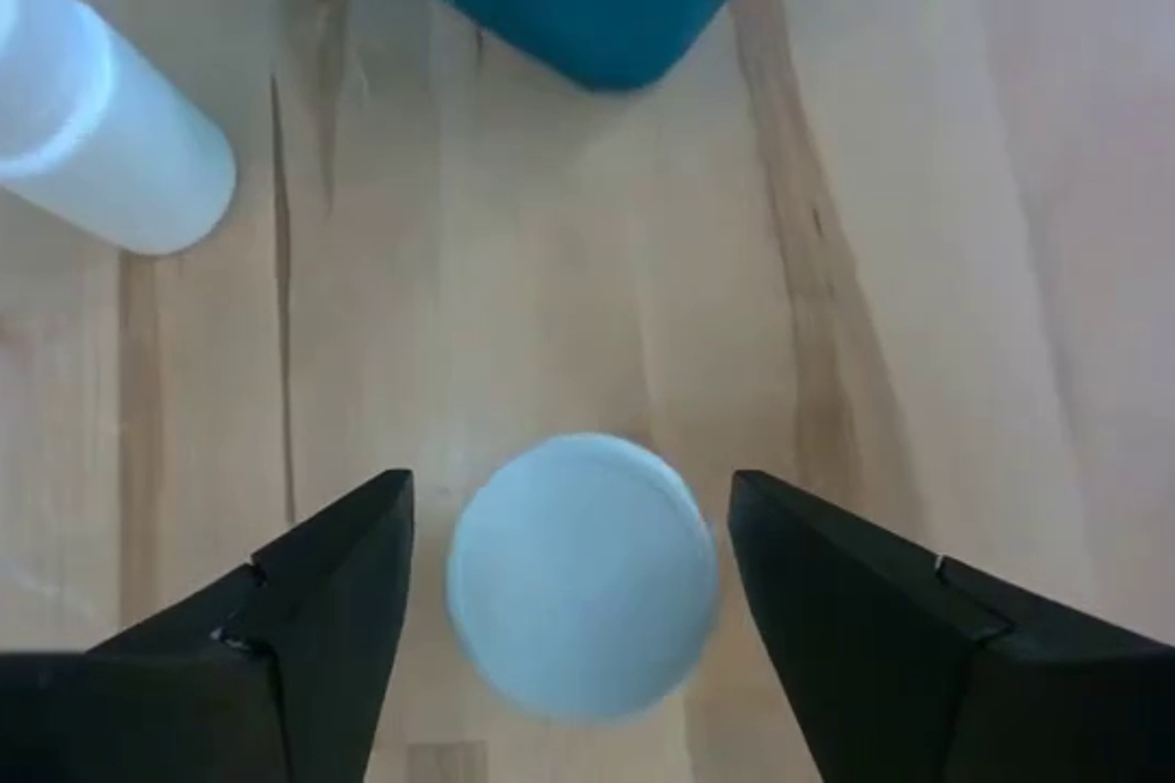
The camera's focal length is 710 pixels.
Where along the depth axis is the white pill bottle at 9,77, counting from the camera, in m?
~0.118m
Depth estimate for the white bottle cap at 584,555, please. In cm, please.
~8.8cm
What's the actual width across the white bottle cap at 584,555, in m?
~0.034m
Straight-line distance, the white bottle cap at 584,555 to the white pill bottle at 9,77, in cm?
~12.2cm
